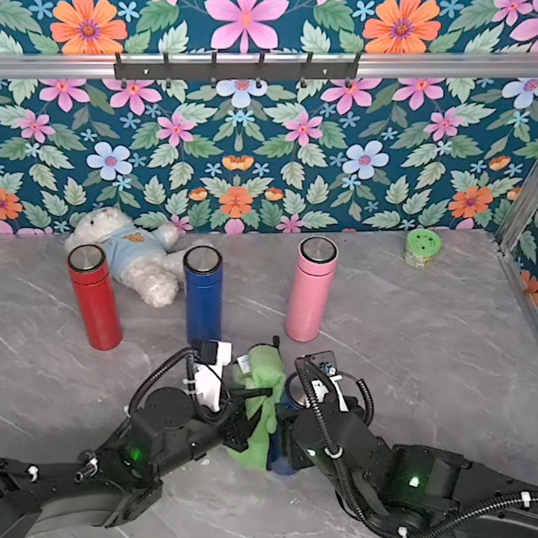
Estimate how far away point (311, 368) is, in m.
0.631
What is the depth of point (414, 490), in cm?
55.0
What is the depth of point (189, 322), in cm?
101.4
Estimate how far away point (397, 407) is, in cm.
98.5
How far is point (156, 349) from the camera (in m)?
1.049
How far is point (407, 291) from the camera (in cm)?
113.3
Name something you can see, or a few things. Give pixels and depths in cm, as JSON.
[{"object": "red thermos", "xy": [91, 273], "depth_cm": 89.0}, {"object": "white teddy bear plush", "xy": [142, 259], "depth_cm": 107.8}]
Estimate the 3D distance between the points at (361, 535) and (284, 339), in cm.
36.1
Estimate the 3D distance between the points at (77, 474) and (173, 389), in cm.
15.7
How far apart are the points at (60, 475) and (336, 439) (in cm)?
27.2
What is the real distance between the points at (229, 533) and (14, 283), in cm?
64.3
